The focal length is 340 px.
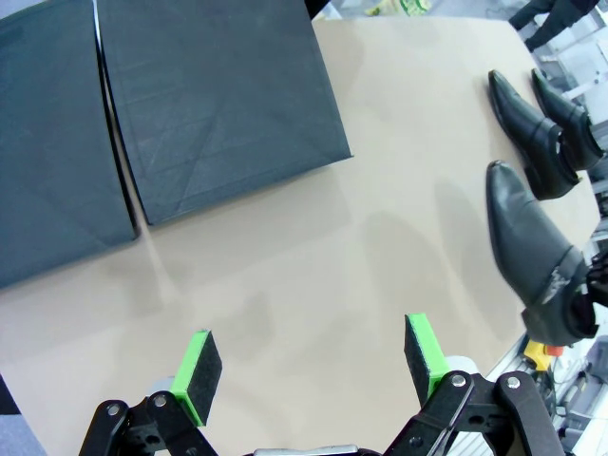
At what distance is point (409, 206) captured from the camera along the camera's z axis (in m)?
0.449

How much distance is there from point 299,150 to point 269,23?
139mm

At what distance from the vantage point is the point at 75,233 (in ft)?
0.806

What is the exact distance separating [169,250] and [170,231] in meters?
0.020

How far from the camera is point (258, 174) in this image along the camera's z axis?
314mm

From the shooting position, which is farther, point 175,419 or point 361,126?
point 361,126

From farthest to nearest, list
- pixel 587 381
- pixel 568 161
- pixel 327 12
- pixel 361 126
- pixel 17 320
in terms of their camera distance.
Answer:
pixel 327 12, pixel 587 381, pixel 568 161, pixel 361 126, pixel 17 320

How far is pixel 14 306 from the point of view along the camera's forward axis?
26.2 cm

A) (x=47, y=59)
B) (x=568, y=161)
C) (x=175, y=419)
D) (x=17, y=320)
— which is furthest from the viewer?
(x=568, y=161)

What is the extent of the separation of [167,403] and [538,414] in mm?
105

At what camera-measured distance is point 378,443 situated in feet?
1.239

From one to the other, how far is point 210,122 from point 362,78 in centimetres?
26.5

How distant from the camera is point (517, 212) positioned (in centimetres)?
35.0

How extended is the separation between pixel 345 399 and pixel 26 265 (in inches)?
14.31

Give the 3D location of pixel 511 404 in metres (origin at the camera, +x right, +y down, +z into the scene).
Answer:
(0.057, 0.047, 0.076)

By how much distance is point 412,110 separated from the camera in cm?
48.1

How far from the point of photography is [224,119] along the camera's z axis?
0.977ft

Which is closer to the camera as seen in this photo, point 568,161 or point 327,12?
point 568,161

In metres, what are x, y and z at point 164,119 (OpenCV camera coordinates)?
(-0.124, -0.101, 0.275)

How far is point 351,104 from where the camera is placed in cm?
44.3

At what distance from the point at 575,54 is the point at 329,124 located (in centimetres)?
380.5

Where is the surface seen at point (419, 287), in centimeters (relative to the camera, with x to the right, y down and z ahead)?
(14.9, 7.0, 43.3)

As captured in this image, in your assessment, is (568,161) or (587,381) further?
(587,381)
